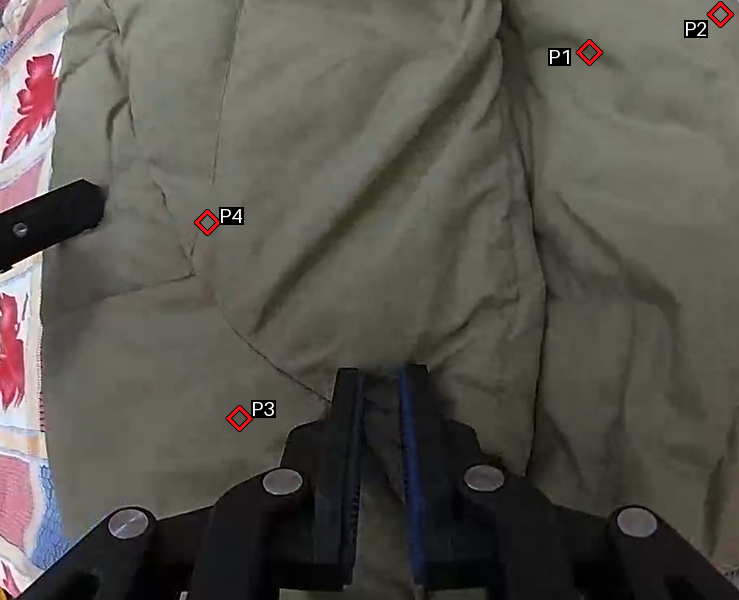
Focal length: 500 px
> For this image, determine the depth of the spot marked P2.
Maybe 9.9 cm.
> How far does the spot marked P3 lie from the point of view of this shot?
That's 13.3 cm.
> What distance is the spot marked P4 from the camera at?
About 13.8 cm.
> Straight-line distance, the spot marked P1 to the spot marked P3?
About 14.1 cm.
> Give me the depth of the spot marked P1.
11.7 cm, roughly.
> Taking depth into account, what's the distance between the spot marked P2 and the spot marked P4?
It comes to 16.3 cm.
